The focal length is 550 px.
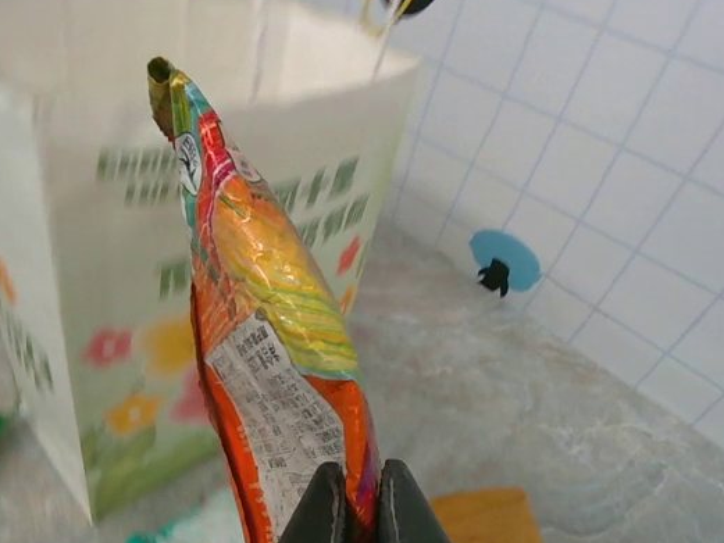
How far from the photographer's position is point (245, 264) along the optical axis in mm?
101

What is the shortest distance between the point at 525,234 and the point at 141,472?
1.451 feet

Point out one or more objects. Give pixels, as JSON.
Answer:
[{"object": "bag", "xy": [179, 209]}]

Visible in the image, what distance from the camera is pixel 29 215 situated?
0.196 meters

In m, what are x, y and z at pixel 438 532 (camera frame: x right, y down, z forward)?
(0.010, 0.033, 0.067)

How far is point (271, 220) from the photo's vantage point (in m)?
0.103

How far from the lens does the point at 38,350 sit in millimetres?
253

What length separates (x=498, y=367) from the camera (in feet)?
1.687

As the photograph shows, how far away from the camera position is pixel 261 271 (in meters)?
0.099

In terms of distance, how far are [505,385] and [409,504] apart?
1.468ft

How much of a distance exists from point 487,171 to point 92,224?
1.548 ft

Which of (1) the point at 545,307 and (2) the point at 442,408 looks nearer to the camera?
(2) the point at 442,408

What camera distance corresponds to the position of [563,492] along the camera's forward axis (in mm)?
418

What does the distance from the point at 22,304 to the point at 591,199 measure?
485 millimetres

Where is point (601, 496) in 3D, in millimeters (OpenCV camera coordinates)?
(189, 178, 423)

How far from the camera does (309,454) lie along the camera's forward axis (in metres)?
0.103

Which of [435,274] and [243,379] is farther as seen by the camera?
[435,274]

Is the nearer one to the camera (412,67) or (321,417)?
(321,417)
